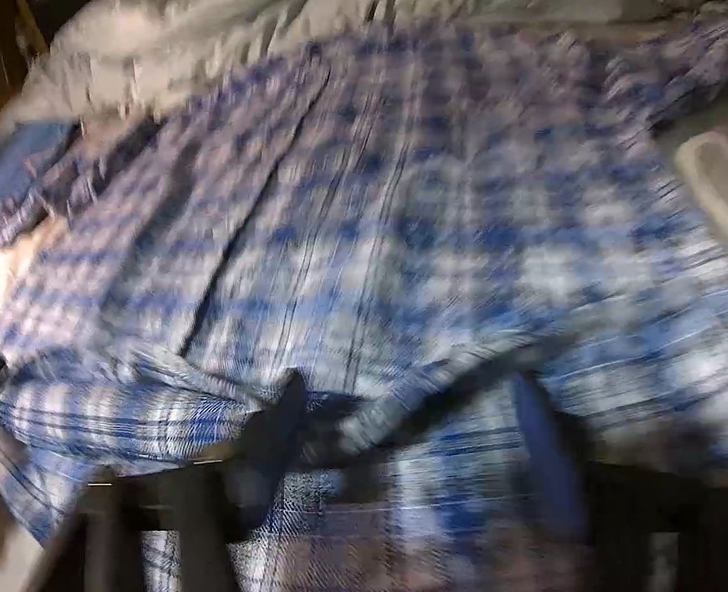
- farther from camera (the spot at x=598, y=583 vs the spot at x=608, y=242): the spot at x=608, y=242
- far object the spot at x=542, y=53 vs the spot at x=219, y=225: the spot at x=542, y=53
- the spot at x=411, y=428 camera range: 12.4cm
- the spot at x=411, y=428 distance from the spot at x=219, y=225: 17.7cm
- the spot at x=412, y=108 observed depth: 28.4cm
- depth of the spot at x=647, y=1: 37.0cm
